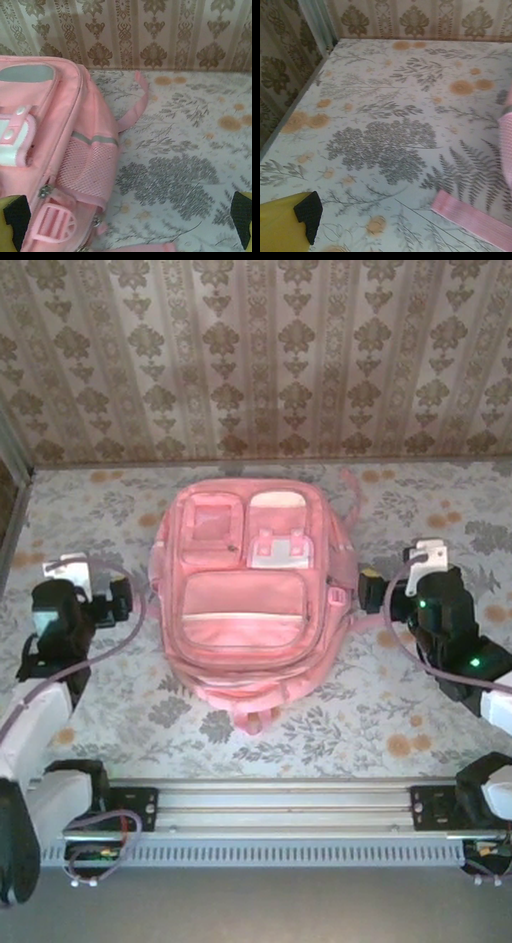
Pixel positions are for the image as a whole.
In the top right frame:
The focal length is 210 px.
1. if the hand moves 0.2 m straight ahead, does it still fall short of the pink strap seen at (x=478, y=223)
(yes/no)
no
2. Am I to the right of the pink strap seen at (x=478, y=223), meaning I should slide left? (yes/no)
no
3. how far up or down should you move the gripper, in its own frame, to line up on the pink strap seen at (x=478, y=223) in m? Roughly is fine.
down by 0.12
